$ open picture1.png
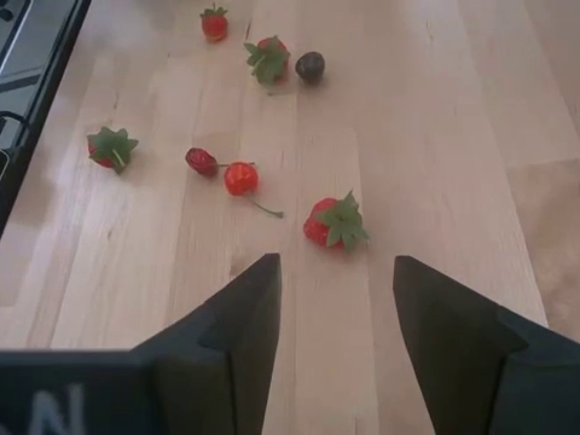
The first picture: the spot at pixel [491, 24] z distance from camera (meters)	0.301
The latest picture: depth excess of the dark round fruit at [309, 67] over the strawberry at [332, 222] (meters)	0.078
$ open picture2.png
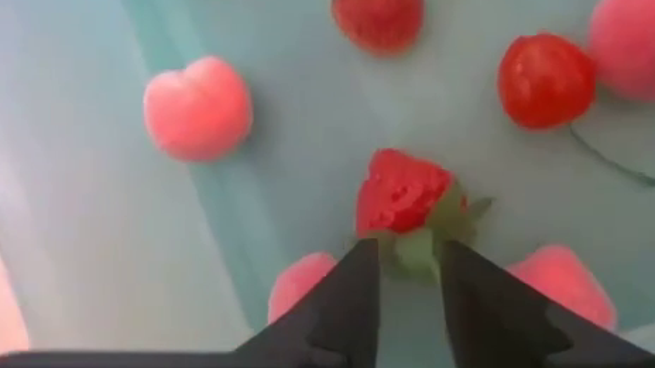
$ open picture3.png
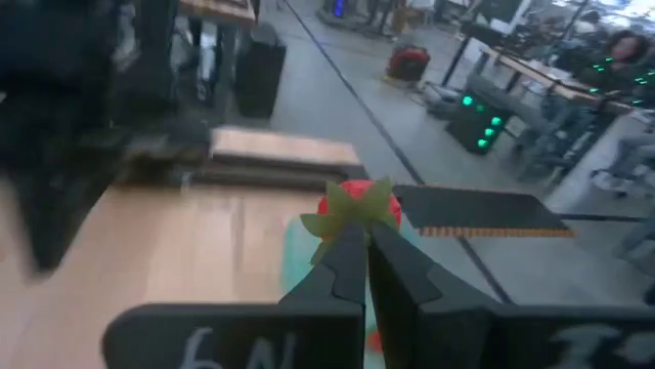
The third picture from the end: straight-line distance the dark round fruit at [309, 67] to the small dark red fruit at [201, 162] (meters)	0.116
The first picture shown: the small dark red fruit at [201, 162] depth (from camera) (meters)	0.302
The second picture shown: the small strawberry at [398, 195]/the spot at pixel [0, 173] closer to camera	small strawberry at [398, 195]
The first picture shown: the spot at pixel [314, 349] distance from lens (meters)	0.232
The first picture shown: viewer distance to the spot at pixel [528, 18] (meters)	0.293
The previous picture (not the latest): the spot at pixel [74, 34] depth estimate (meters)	0.188
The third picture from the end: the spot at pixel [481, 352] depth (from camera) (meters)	0.063
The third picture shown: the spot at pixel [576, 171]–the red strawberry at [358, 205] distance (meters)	4.113
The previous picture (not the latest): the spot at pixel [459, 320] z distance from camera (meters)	0.088
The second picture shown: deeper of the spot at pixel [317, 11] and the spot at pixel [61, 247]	spot at pixel [61, 247]
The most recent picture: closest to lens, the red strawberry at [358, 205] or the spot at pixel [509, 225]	red strawberry at [358, 205]
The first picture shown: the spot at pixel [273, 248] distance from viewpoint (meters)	0.270
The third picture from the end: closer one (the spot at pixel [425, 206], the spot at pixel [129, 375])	spot at pixel [129, 375]
